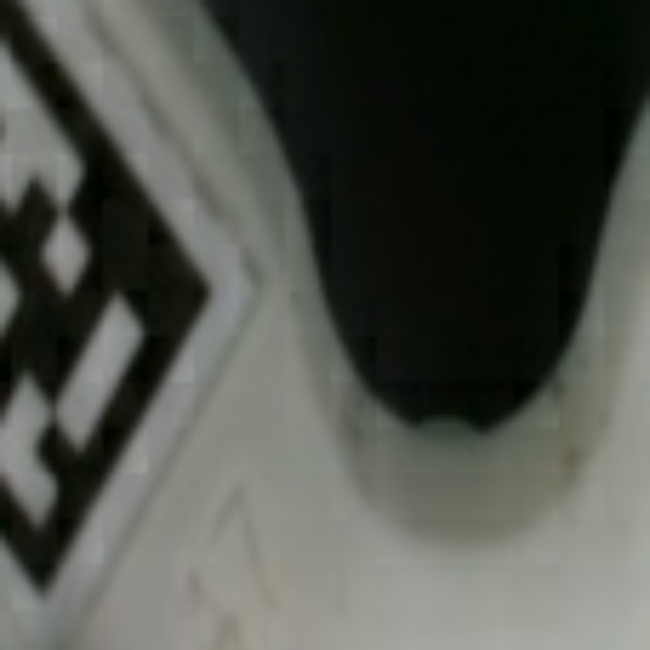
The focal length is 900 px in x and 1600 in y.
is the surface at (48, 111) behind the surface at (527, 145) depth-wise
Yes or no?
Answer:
no
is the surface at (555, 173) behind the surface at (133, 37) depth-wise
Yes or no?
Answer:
yes
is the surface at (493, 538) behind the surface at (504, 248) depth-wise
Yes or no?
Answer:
no
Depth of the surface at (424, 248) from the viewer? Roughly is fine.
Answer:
11 cm
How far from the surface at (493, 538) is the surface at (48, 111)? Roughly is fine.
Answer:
4 cm
